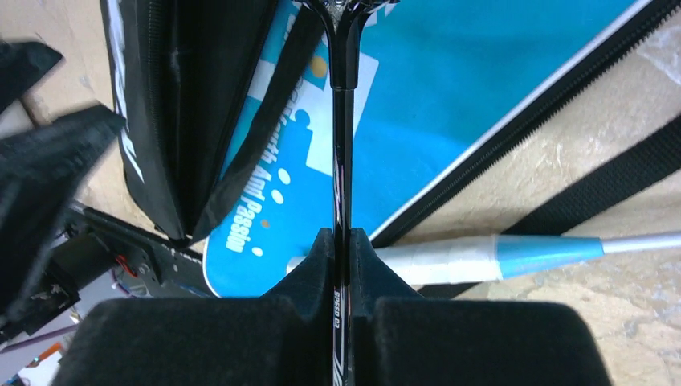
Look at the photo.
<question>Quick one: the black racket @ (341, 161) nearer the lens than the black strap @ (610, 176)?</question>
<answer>yes</answer>
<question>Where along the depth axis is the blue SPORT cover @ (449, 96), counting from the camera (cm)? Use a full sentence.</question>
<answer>The blue SPORT cover @ (449, 96) is at a depth of 16.8cm.</answer>
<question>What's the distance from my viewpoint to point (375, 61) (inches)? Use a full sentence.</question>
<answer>In camera coordinates, point (375, 61) has a depth of 6.9in.</answer>
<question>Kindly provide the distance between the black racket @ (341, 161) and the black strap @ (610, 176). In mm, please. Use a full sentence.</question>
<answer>The 3D distance between the black racket @ (341, 161) and the black strap @ (610, 176) comes to 135mm.</answer>
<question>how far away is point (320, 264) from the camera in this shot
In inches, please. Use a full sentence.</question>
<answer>Along the camera's viewing axis, point (320, 264) is 4.0in out.</answer>
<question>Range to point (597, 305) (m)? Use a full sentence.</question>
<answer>Point (597, 305) lies at roughly 0.204m from the camera.</answer>
